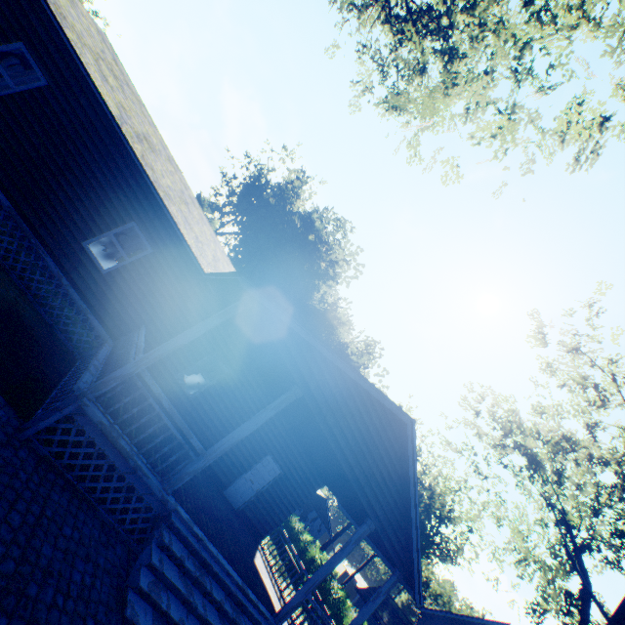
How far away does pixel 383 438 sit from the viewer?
891 cm

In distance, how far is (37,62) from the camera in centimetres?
844

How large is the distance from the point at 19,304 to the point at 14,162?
386 cm

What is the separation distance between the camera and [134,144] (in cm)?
884

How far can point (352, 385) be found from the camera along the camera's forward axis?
8195 millimetres

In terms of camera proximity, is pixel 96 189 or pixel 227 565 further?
pixel 96 189

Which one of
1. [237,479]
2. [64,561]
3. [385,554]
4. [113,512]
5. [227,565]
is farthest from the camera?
[237,479]

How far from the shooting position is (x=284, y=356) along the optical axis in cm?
722

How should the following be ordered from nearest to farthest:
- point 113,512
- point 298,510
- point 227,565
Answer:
point 113,512 → point 227,565 → point 298,510

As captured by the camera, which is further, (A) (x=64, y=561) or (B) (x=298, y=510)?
(B) (x=298, y=510)

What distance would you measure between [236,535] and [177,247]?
31.5ft

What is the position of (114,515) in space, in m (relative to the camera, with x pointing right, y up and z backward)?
(-3.80, -3.90, -6.01)

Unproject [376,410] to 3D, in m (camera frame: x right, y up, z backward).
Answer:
(1.78, -2.72, -8.67)

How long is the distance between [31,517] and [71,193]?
8417 millimetres

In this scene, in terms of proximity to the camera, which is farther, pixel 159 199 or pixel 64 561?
pixel 159 199

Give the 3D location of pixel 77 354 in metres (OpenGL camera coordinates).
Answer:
(-7.23, -1.28, -9.62)

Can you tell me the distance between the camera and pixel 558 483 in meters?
16.0

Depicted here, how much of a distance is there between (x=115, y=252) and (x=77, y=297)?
33.8 ft

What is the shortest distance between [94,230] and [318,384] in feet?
26.6

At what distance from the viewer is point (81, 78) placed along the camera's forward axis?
8.89m

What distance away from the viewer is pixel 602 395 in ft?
48.6

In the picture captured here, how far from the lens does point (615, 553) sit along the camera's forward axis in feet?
58.0

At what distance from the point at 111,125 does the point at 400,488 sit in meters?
13.9
